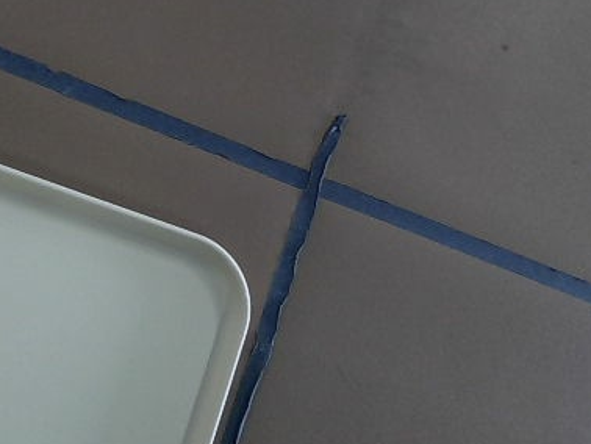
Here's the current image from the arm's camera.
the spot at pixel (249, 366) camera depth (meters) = 0.338
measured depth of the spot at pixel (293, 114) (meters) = 0.360
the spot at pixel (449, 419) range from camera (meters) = 0.366
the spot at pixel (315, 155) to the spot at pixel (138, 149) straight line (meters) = 0.087
